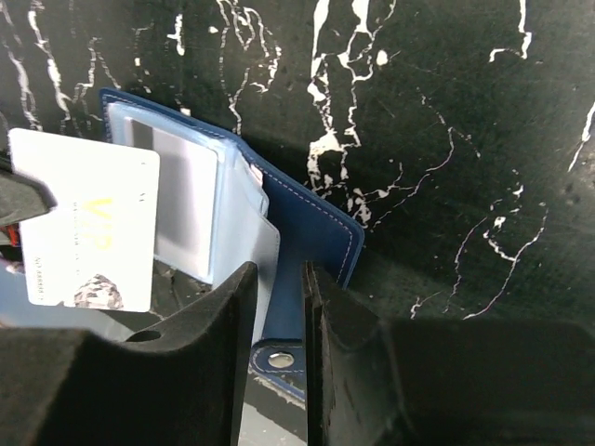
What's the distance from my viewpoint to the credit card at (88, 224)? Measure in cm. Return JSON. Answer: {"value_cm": 15.7}
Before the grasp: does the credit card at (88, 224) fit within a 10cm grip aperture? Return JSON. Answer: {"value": true}
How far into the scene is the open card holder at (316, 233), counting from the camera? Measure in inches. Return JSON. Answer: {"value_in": 6.3}
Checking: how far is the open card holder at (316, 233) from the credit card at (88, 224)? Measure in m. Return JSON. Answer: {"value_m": 0.099}
